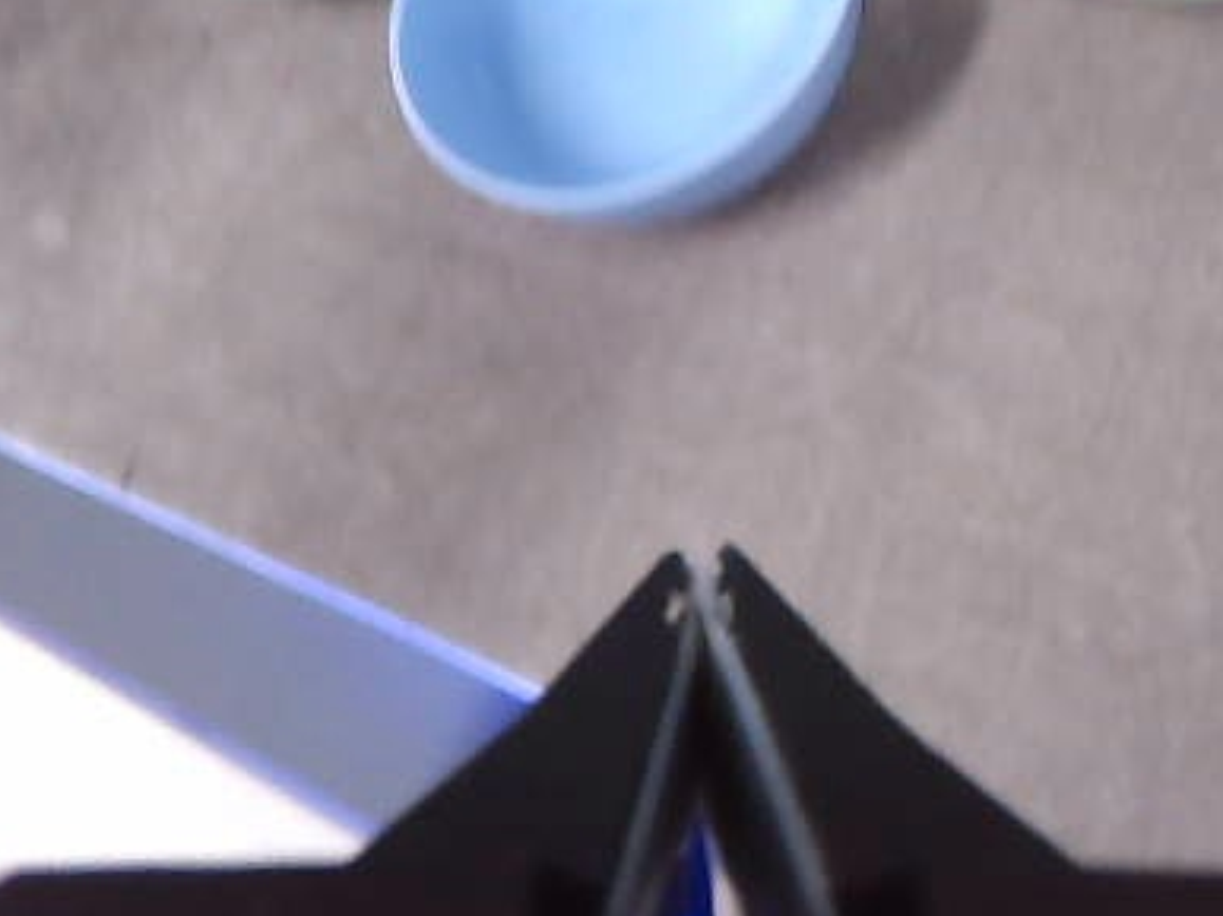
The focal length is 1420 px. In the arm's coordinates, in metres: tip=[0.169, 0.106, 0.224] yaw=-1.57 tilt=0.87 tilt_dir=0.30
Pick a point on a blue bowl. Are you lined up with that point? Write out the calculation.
Blue bowl: pixel (625, 17)
Going straight down, the gripper lands at: (1004, 831)
Error right in the picture ≈ -0.095 m
Error up in the picture ≈ 0.236 m
Picture right, in the arm's axes = (cos(yaw), sin(yaw)) = (cos(-1.57), sin(-1.57)) = (0.001, -1.000)
Picture up, in the arm's axes = (-sin(yaw), cos(yaw)) = (1.000, 0.001)
Move = error right × picture right + error up × picture up = -0.095 × (0.001, -1.000) + 0.236 × (1.000, 0.001) = (0.236, 0.095) m
New position = tip + move = (0.169, 0.106) + (0.236, 0.095) = (0.405, 0.201) m
Distance to move = √(0.236² + 0.095²) = 0.254 m
Lined up (within 0.02 m)? 0.254 ≥ 0.02, so no
